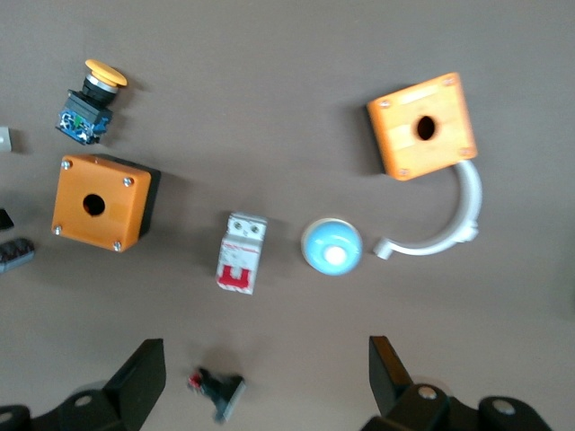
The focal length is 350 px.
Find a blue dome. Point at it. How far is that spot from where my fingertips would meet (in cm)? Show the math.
Where the fingertips would meet: at (266, 343), depth ≈ 16.4 cm
Blue dome: at (330, 241), depth ≈ 35.8 cm
Forward = object depth − fingertip depth = 35.8 − 16.4 = 19.4 cm
Right of the fingertips ≈ 5.2 cm
Down from the fingertips ≈ -3.4 cm
Straight-line distance = √(forward² + right² + down²) = √(19.4² + 5.2² + (-3.4)²) = 20.4 cm
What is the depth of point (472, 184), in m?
0.36
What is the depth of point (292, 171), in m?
0.38
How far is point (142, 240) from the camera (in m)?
0.40
